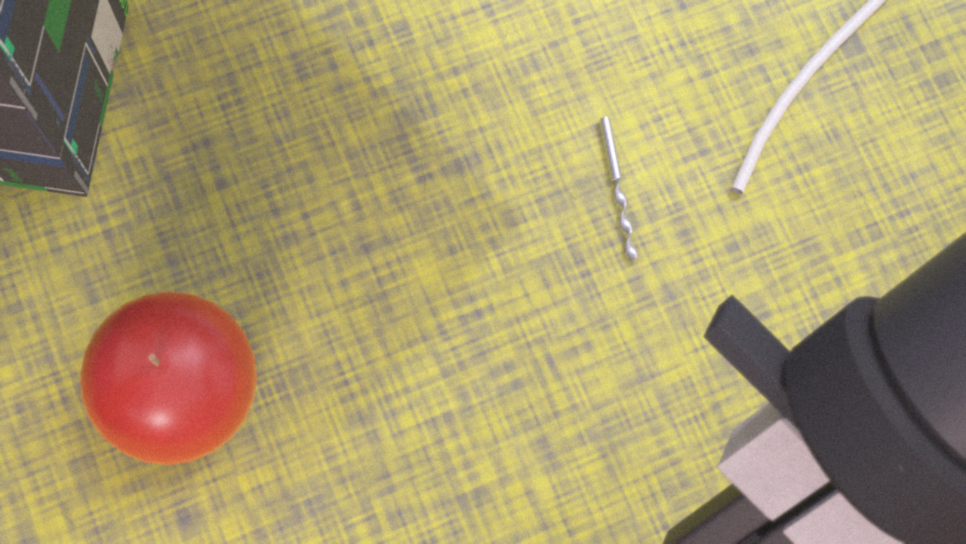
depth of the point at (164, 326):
48.4 centimetres
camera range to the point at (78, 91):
51.8 centimetres
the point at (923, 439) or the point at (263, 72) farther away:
the point at (263, 72)
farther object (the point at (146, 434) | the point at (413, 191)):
the point at (413, 191)
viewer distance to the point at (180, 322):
48.7 centimetres
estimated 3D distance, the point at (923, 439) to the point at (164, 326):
28.1 centimetres
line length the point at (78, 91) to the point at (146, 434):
13.9 centimetres
